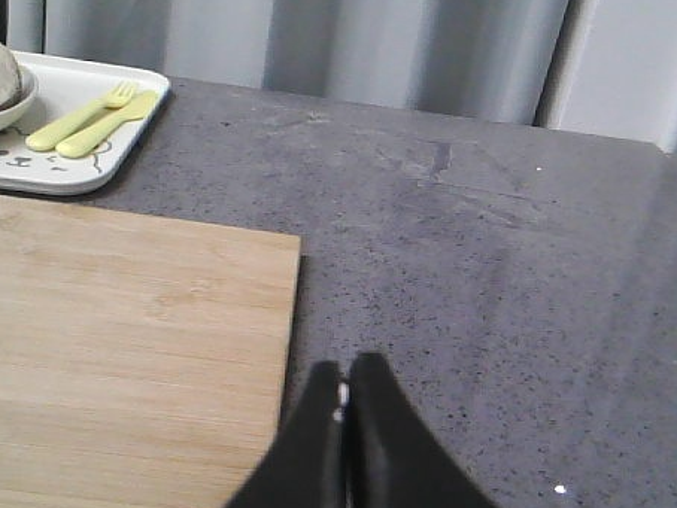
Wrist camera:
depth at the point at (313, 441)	8.9 cm
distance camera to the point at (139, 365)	34.7 cm
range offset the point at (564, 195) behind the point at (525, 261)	11.3 cm
